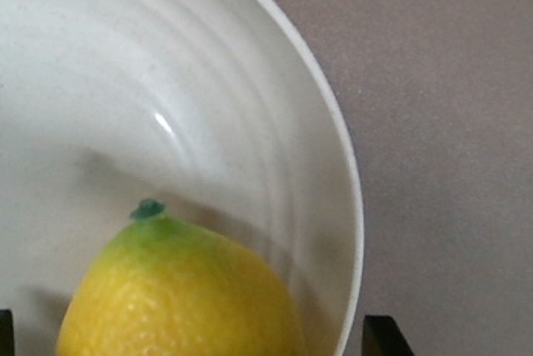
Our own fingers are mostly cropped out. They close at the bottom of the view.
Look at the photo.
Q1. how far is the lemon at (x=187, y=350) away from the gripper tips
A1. Around 4.8 cm

